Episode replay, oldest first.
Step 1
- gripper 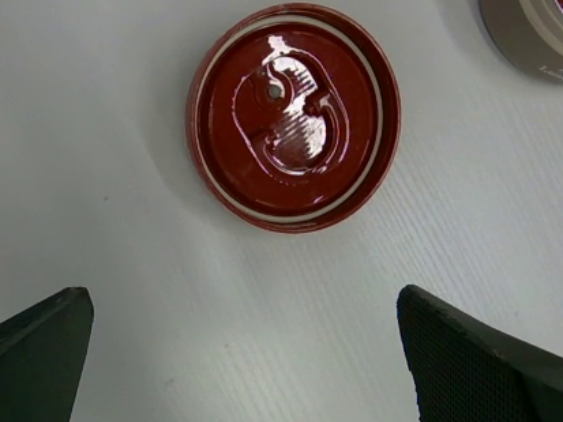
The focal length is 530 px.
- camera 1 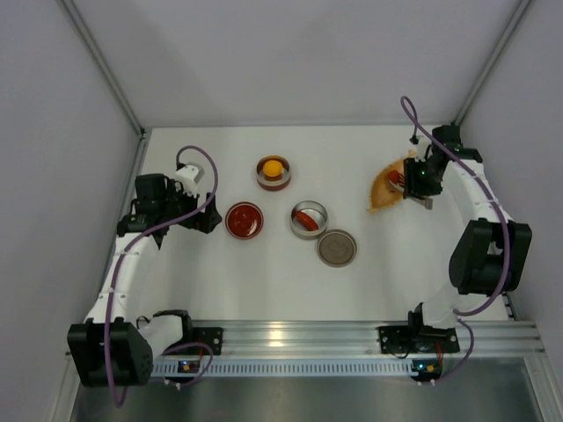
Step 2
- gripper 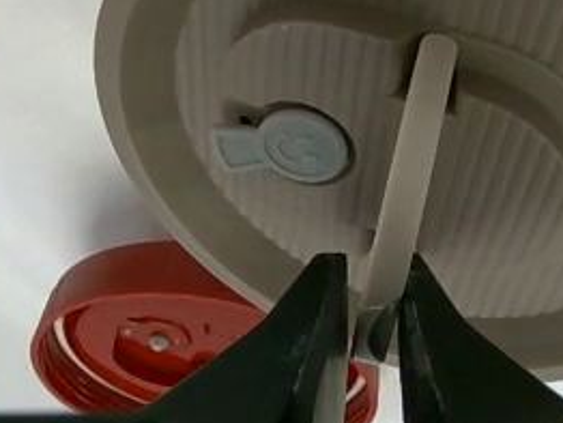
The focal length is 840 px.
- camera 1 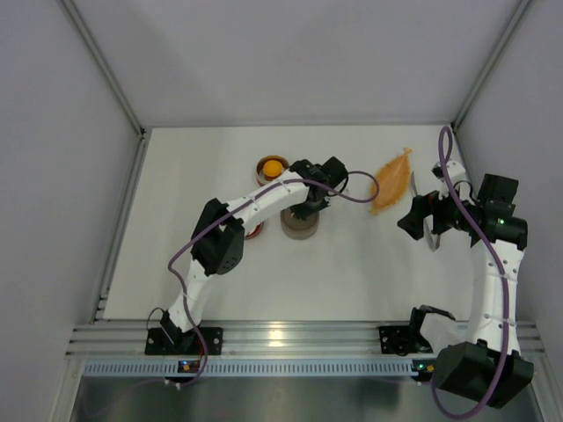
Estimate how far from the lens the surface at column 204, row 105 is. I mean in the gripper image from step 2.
~150 mm.
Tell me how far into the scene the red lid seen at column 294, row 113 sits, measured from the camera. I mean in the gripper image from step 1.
~288 mm.
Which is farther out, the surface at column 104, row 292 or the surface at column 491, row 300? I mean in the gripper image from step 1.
The surface at column 491, row 300.
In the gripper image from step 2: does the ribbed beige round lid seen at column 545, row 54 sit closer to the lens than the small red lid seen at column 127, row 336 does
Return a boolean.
True
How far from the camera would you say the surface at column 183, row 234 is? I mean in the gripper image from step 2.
~169 mm.
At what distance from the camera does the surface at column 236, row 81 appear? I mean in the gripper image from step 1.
~275 mm.
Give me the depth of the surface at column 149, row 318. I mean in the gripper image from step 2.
~287 mm.
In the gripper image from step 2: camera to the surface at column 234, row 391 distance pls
~87 mm.
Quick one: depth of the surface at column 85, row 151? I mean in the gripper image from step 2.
~277 mm.
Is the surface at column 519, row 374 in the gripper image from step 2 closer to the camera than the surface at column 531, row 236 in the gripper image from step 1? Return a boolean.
True
